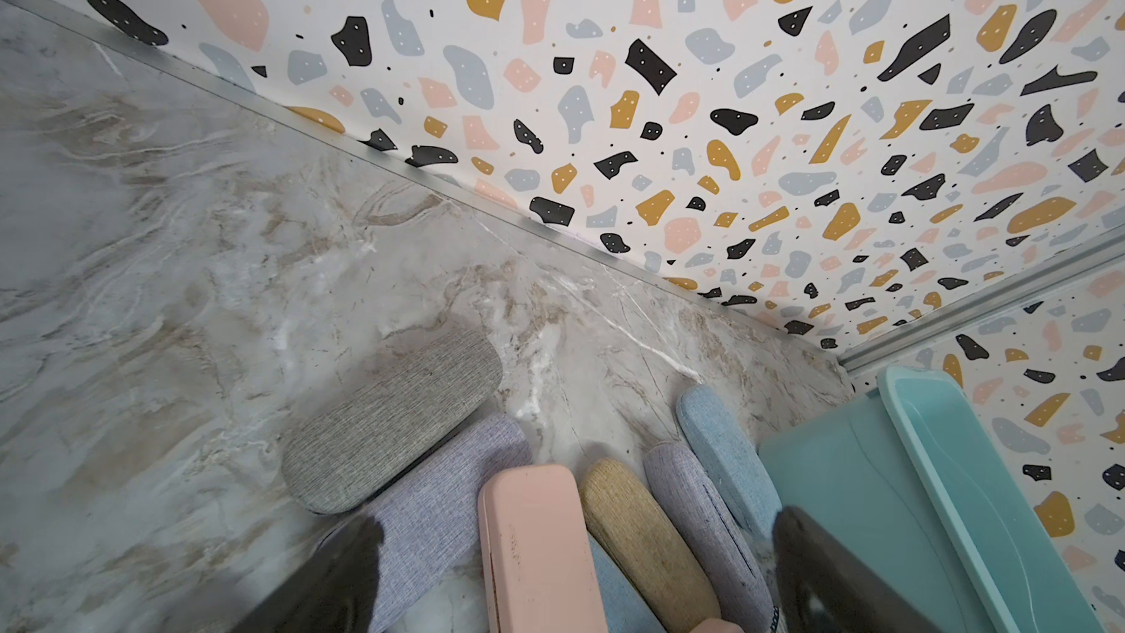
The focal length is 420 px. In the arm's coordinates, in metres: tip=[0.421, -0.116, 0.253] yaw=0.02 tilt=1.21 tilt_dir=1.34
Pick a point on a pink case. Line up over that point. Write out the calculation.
Pink case: at (541, 583)
Where the gripper would land: (358, 607)
Offset right in the picture ≈ 0.090 m
Offset up in the picture ≈ 0.010 m
Picture right, in the arm's axes = (cos(yaw), sin(yaw)) = (cos(0.02), sin(0.02)) = (1.000, 0.020)
Picture up, in the arm's axes = (-sin(yaw), cos(yaw)) = (-0.020, 1.000)
Move = offset right * picture right + offset up * picture up = 0.090 * (1.000, 0.020) + 0.010 * (-0.020, 1.000) = (0.090, 0.012) m
Target = tip + move = (0.421, -0.116) + (0.090, 0.012) = (0.511, -0.104) m
Distance to move = sqrt(0.090^2 + 0.012^2) = 0.091 m
Lined up to begin with (within 0.02 m)? 0.091 >= 0.02, so no
